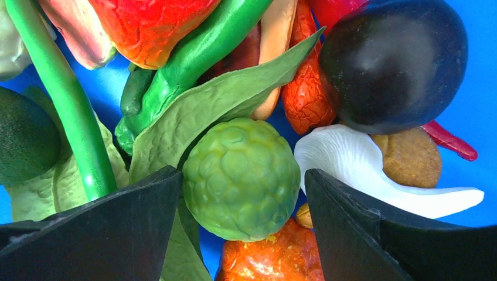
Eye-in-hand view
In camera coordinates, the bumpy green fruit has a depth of 126 millimeters.
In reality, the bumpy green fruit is 65 millimeters wide.
